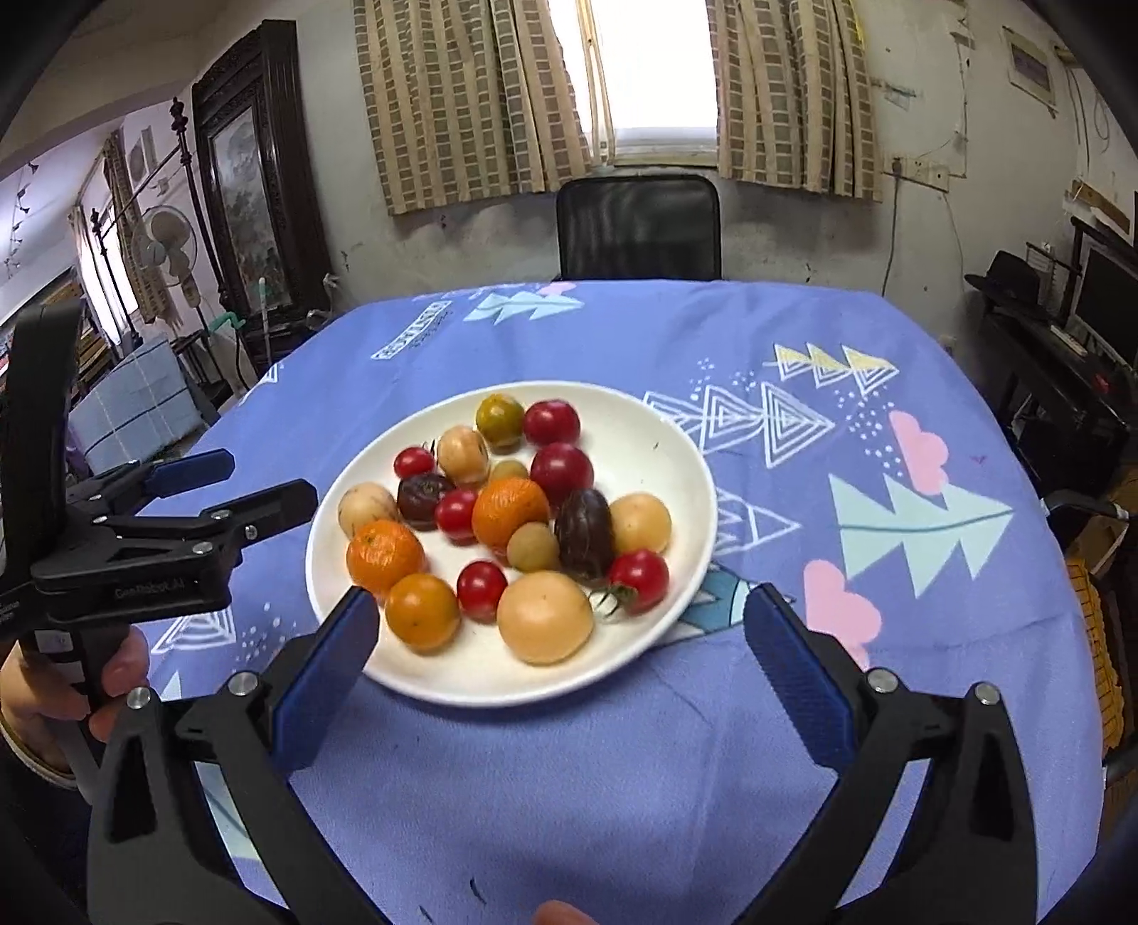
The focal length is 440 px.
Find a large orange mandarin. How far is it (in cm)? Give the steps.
Pixel: (507, 502)
Endpoints: (474, 534), (539, 487)
Apparent size = sqrt((539 - 474)^2 + (534 - 487)^2) = 80 px
Real size: about 4.5 cm
Depth = focal length * real size / apparent size = 440 * 4.5 / 80 = 24.8 cm
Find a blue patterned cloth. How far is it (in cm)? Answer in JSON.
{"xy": [653, 795], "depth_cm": 14.8}
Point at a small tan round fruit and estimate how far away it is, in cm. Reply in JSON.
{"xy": [543, 611], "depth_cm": 19.2}
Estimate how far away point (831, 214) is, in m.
0.959
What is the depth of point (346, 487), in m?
0.289
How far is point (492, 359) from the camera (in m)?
0.467
